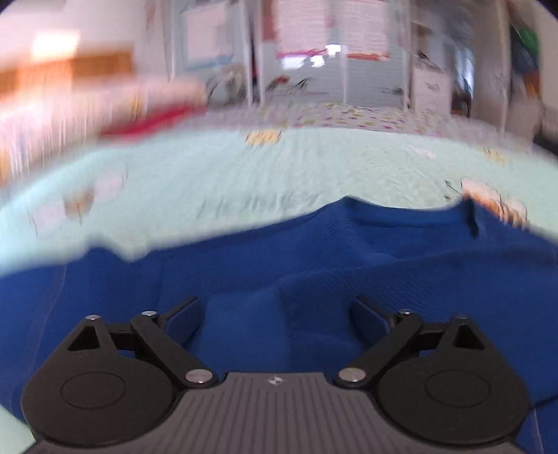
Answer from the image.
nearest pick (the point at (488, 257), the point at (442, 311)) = point at (442, 311)
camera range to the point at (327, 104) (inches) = 40.8
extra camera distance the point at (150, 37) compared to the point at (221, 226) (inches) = 45.8
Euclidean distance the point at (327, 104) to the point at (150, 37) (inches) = 62.2
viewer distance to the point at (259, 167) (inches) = 13.7
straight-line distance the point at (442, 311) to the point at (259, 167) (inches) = 11.4
